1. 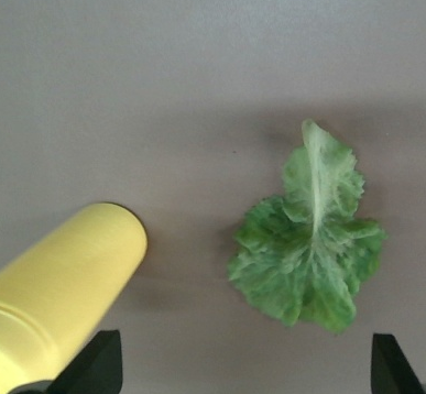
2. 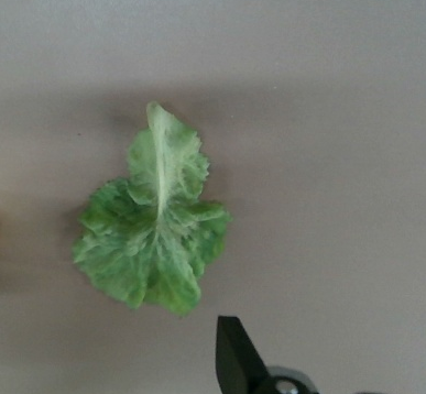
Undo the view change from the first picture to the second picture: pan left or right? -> left
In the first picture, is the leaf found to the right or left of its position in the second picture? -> right
